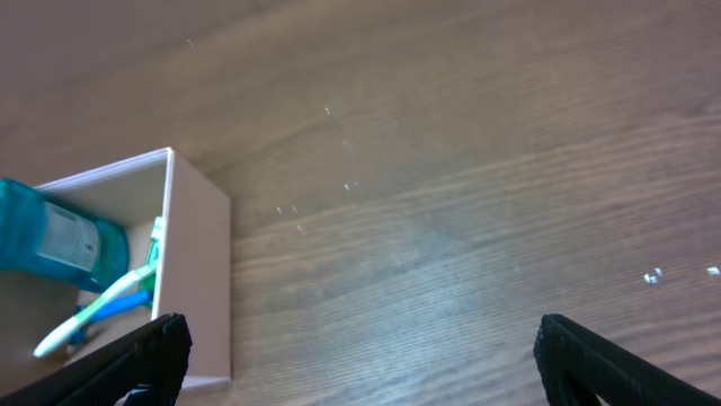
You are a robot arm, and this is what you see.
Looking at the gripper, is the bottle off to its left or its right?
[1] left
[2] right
[1] left
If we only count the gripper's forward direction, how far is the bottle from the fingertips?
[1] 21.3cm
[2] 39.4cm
[1] 21.3cm
